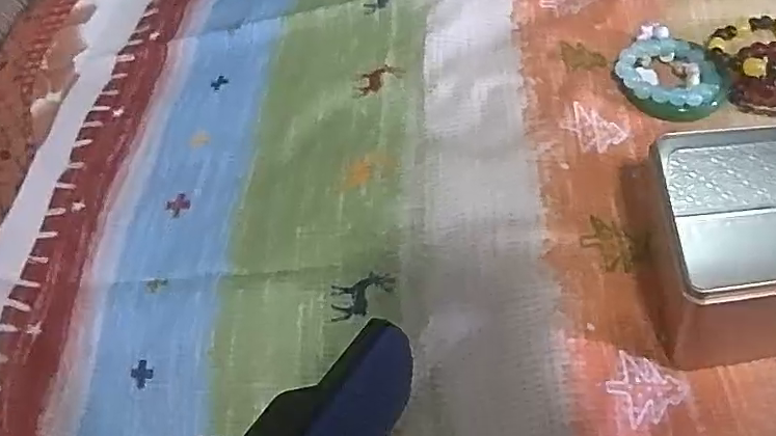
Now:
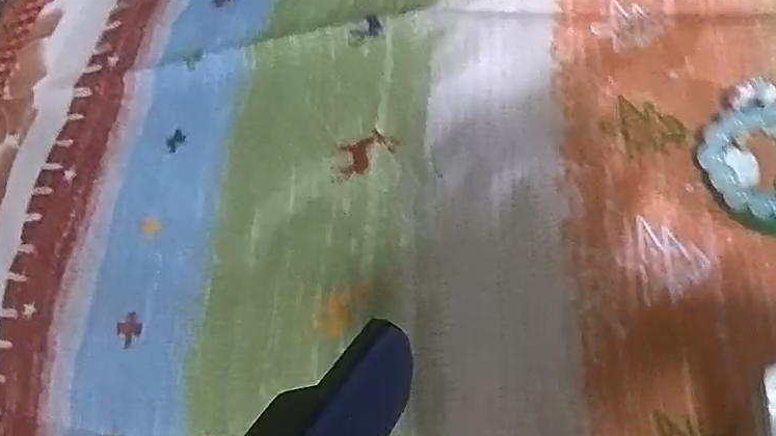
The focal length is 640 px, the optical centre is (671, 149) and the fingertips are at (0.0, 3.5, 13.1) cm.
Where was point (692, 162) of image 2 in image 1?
[611, 76]
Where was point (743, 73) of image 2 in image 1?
[645, 22]
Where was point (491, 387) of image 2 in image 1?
[474, 206]
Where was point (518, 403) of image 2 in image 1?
[493, 216]
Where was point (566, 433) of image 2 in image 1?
[528, 230]
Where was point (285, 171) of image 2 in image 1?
[316, 94]
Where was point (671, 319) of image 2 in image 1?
[600, 163]
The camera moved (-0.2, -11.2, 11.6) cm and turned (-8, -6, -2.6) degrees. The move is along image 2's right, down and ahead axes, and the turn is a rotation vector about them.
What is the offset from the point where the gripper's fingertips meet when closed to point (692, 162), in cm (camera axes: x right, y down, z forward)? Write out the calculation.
Match in image 1: (611, 76)
Lens distortion: small
With the camera's turn undone = (611, 76) rotated by (8, 6, 2.6) degrees = (683, -17)
Shift in y = -17 - 162 = -179 px
Pixels from centre = -17 - 149 = -166 px
Depth = (focal length * move down - pixels from centre * move ahead) / shift = (640 * (-11.2) - (-166) * 11.6) / (-179) = (-7168 - (-1925.6)) / (-179) = -5242.4 / (-179) = 29.3 cm
Right of the camera = (x - centre x) * depth / focal length = (692 - 671) * 29.3 / 640 = 1.0 cm
Down from the camera = (y - centre y) * depth / focal length = (162 - 149) * 29.3 / 640 = 0.6 cm
Offset = (right, down, depth) - fingertips = (1.0, 0.6, 29.3) - (0.0, 3.5, 13.1) = (1.0, -2.9, 16.2) cm
Between the fingers? no
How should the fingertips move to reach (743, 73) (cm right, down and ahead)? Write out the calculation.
Match in image 1: (645, 22)
Lens distortion: small
With the camera's turn undone = (645, 22) rotated by (8, 6, 2.6) degrees = (721, -74)
Shift in y = -74 - 73 = -147 px
Pixels from centre = -74 - 149 = -223 px
Depth = (focal length * move down - pixels from centre * move ahead) / shift = (640 * (-11.2) - (-223) * 11.6) / (-147) = (-7168 - (-2586.8)) / (-147) = -4581.2 / (-147) = 31.2 cm
Right of the camera = (x - centre x) * depth / focal length = (743 - 671) * 31.2 / 640 = 3.5 cm
Down from the camera = (y - centre y) * depth / focal length = (73 - 149) * 31.2 / 640 = -3.7 cm
Offset = (right, down, depth) - fingertips = (3.5, -3.7, 31.2) - (0.0, 3.5, 13.1) = (3.5, -7.2, 18.1) cm
Between the fingers? no
